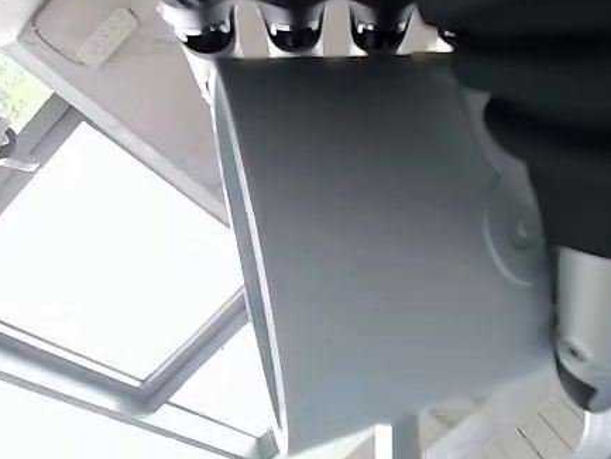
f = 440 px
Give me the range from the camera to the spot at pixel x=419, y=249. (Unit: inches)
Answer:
I'd say 3.0 inches.
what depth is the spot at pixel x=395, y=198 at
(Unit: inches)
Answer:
Its depth is about 3.0 inches.
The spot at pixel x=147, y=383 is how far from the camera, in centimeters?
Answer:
It's 233.6 centimeters away.
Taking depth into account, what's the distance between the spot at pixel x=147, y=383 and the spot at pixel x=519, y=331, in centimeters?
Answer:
Around 252.5 centimeters, point to point.
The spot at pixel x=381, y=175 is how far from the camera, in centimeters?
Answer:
It's roughly 7.8 centimeters from the lens.
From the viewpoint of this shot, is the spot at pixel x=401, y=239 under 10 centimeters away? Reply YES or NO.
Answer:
YES
